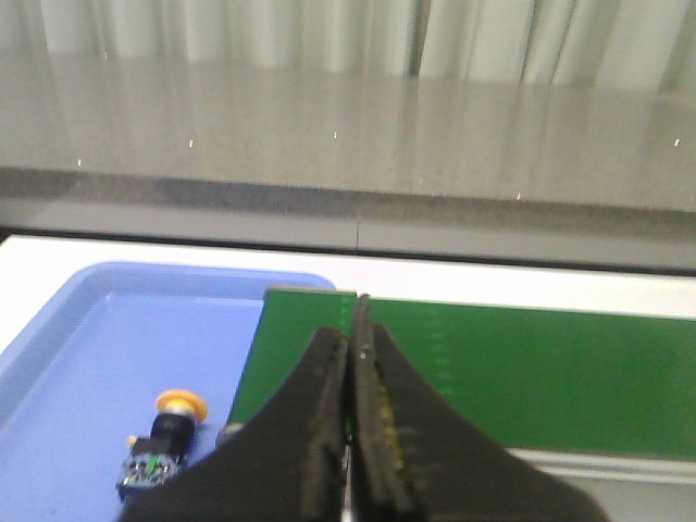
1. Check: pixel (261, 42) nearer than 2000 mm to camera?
yep
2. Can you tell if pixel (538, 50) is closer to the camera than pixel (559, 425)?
nope
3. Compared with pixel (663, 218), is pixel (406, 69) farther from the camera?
yep
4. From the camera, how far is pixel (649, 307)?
~583 mm
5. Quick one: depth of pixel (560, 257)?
~611 mm
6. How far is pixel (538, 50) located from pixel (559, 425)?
~954 mm
